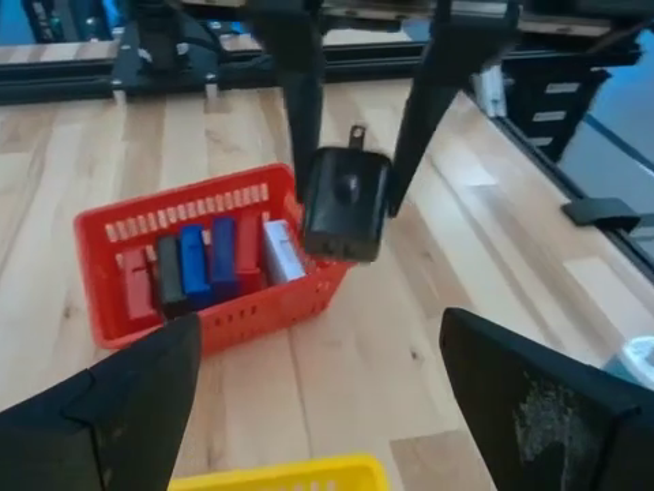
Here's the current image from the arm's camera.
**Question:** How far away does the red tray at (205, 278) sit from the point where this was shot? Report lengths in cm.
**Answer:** It's roughly 27.0cm from the lens.

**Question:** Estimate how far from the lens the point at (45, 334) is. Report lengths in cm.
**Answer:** 27.1cm or so.

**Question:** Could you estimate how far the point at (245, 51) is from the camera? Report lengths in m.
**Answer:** About 0.576m.

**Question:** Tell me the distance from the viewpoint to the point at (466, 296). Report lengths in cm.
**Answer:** Roughly 32.5cm.

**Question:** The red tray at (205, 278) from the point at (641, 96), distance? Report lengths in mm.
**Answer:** Just about 3004mm.

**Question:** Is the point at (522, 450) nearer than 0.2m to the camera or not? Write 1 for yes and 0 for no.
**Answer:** 1

